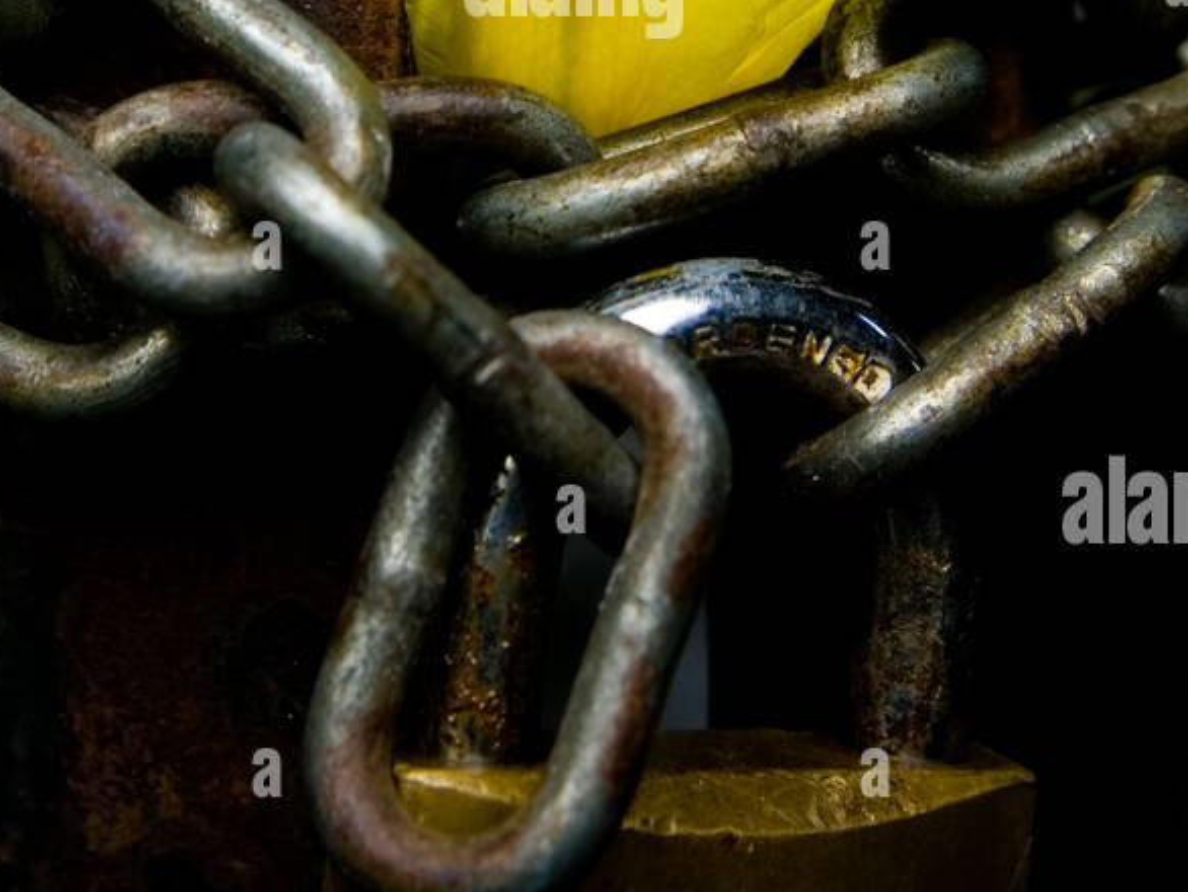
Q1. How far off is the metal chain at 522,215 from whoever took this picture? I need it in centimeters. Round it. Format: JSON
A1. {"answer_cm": 22}

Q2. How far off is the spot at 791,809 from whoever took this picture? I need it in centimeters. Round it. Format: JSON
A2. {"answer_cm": 22}

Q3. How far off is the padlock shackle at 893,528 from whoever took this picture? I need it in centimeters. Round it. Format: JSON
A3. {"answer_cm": 23}

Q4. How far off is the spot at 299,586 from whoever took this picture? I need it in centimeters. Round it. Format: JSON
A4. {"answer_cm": 24}

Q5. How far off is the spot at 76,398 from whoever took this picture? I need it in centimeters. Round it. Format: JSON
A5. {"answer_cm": 21}

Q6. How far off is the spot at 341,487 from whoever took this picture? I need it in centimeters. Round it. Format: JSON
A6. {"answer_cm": 24}

